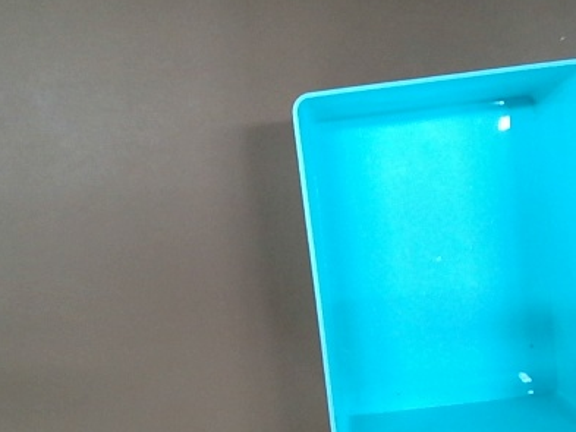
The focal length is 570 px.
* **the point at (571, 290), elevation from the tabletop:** 5 cm
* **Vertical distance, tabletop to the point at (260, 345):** 0 cm
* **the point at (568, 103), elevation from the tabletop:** 7 cm
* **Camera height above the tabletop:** 56 cm
